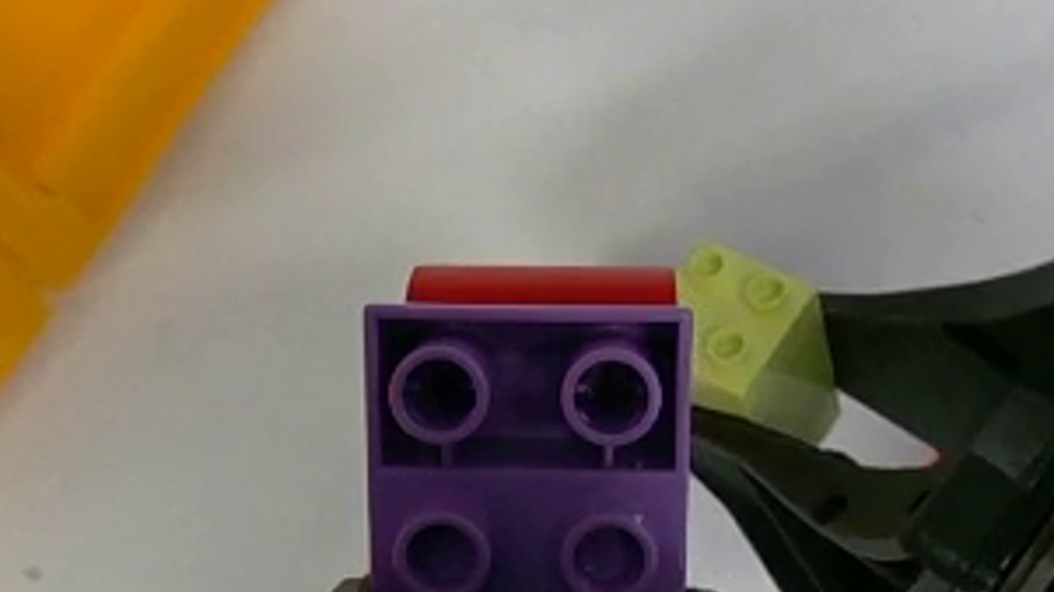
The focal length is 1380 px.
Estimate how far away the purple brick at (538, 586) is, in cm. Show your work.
True span ≈ 3.0 cm
Edges: (372, 586), (684, 586)
Apparent span = 684 − 372 = 312 px
Depth = focal length × true span ÷ apparent span = 1380 × 3.0 ÷ 312 = 13.3 cm
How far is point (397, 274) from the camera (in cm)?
35.4
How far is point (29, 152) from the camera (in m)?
0.265
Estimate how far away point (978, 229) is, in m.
0.467
